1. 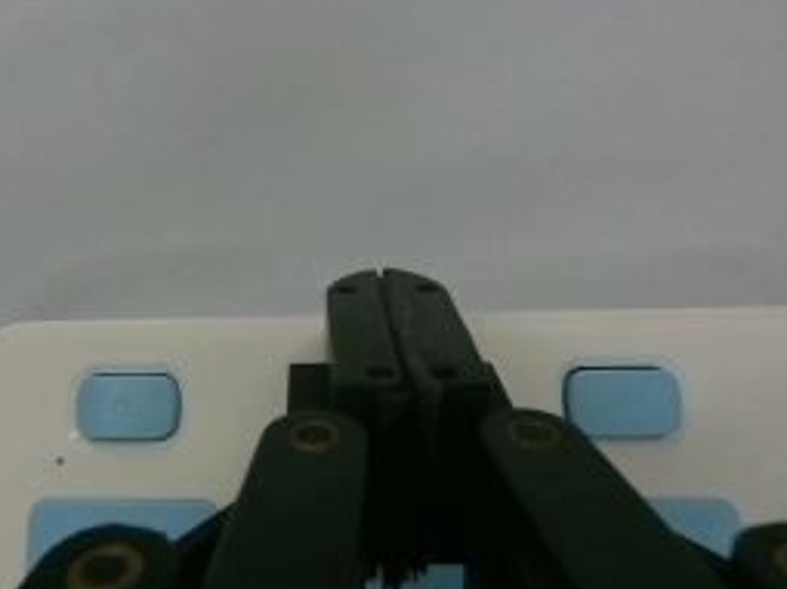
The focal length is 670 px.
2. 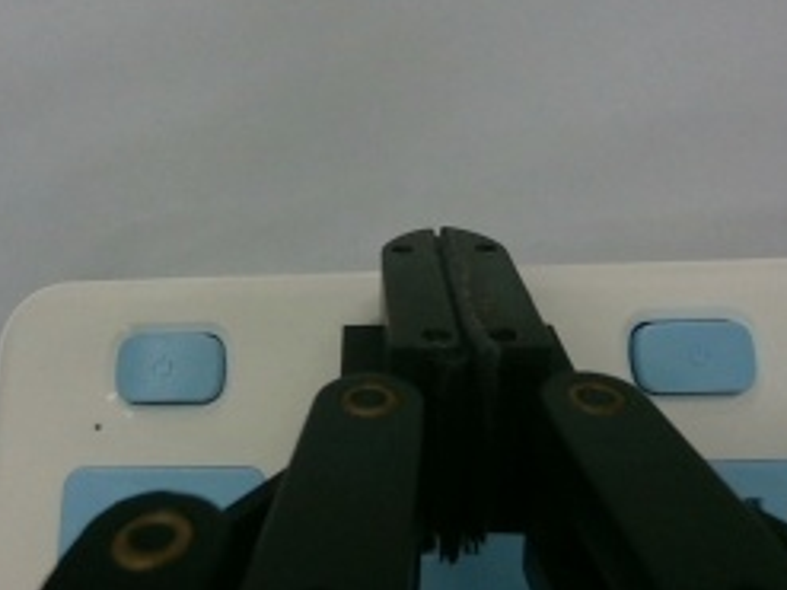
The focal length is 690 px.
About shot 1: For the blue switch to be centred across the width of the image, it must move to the right.
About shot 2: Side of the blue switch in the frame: right.
